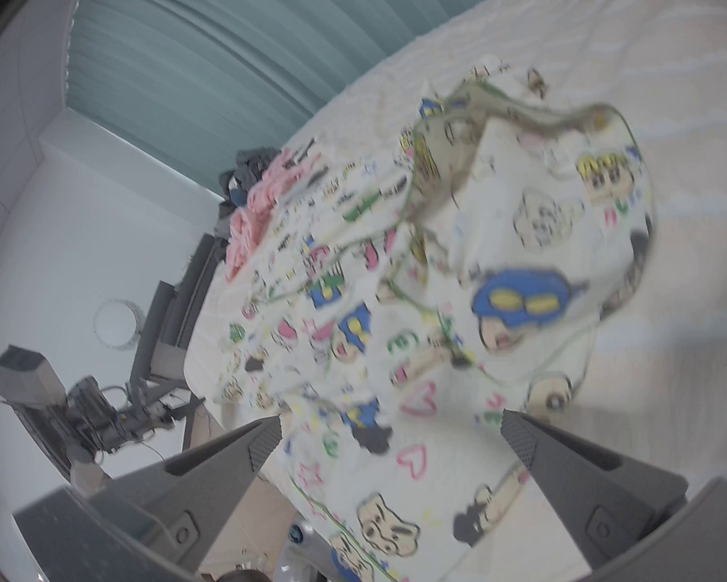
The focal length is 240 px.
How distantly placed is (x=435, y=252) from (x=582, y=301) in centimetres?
10.3

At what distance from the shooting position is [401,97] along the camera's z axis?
397 mm

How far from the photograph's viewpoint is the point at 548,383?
9.0 centimetres

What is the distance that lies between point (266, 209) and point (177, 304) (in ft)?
6.988

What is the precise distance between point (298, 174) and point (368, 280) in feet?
1.737

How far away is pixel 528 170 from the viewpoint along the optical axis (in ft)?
0.422

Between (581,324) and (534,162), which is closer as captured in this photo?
(581,324)

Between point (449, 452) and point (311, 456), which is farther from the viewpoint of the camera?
point (311, 456)

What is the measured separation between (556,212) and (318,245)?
0.264m

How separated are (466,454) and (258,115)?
2071 mm

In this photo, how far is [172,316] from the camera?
6.527 feet

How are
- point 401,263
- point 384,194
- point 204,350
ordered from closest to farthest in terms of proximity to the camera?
1. point 401,263
2. point 384,194
3. point 204,350

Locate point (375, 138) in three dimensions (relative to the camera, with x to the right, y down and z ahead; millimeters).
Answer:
(17, -260, 364)

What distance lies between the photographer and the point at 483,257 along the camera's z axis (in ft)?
0.440

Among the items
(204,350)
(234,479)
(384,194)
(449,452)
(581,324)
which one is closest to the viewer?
(234,479)

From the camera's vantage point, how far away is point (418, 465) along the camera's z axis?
119 millimetres

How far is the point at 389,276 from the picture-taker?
0.575ft

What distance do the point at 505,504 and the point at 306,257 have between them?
1.047 feet

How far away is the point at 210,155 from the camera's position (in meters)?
1.802

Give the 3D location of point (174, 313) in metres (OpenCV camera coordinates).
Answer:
(-1.889, 0.203, 2.004)

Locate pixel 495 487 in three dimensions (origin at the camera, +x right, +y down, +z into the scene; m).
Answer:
(0.065, 0.100, 0.086)

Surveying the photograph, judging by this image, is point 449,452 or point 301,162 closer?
point 449,452

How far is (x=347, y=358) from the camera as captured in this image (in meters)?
0.192
